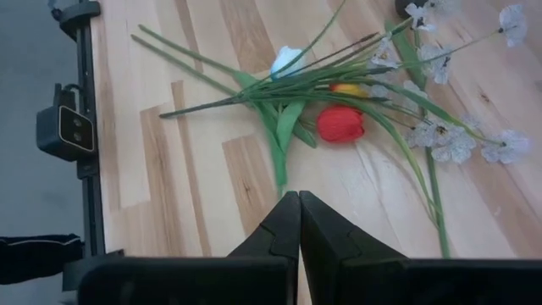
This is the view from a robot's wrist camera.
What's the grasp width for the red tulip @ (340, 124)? 4.4 centimetres
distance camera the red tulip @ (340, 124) 26.5 centimetres
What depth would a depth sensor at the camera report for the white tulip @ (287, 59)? 28.8 centimetres
